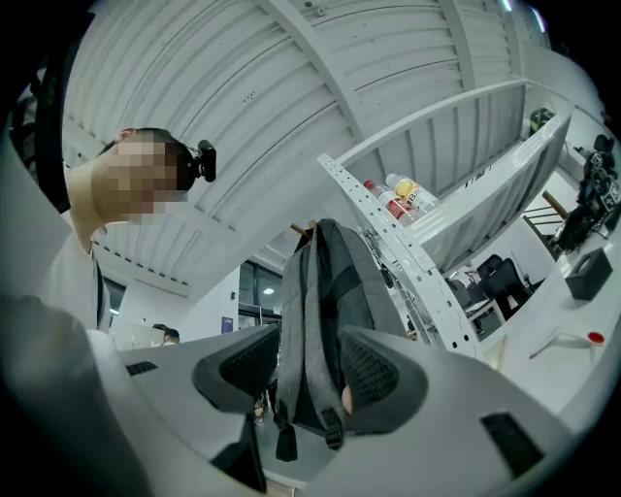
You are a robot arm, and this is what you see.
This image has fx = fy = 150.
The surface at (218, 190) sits 140.4 cm from the camera.
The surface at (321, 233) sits 32.6 cm from the camera.
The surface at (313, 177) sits 154.9 cm from the camera.
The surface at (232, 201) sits 153.8 cm from the camera.
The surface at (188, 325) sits 257.4 cm from the camera.
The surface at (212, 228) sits 170.5 cm from the camera.
